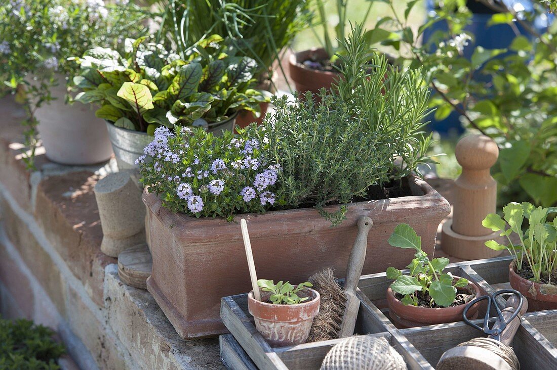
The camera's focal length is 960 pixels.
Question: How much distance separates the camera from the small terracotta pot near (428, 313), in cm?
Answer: 112.7cm

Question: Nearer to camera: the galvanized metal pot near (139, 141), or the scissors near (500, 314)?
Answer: The scissors

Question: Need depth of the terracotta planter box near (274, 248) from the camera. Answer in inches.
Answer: 47.6in

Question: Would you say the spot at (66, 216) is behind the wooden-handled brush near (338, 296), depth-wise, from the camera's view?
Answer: Yes

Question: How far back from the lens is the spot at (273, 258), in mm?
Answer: 1214mm

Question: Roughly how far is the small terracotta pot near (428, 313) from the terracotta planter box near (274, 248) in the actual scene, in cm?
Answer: 21.0cm

